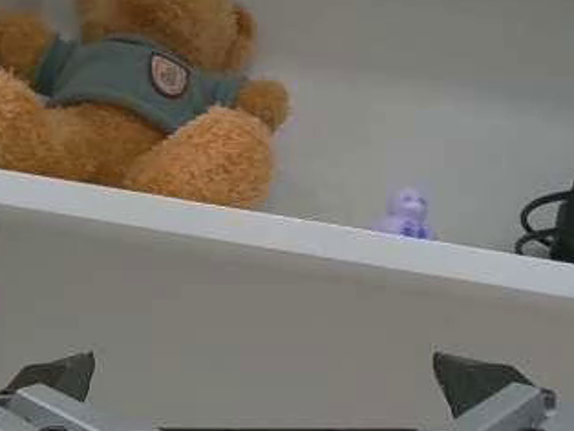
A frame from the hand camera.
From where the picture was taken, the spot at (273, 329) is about 24.2 inches away.
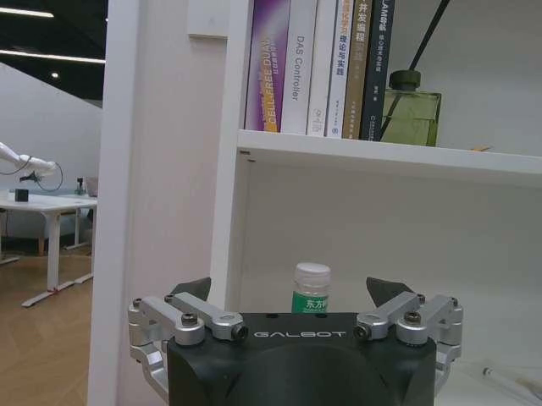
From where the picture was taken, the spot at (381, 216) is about 22.9 inches away.
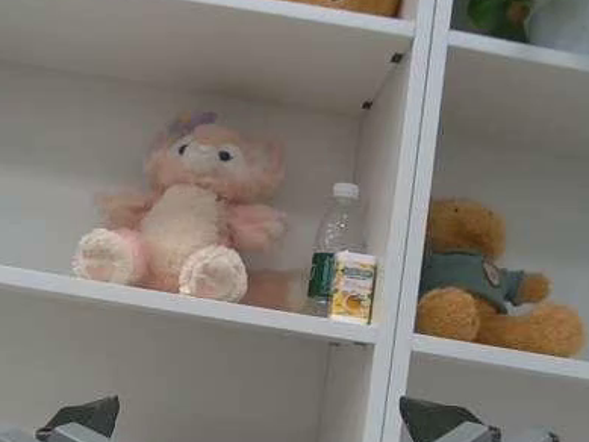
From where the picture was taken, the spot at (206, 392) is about 32.1 inches away.
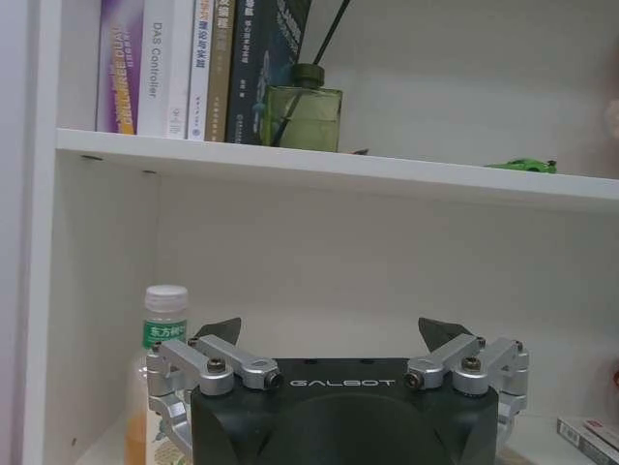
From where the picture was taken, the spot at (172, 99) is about 15.1 inches away.
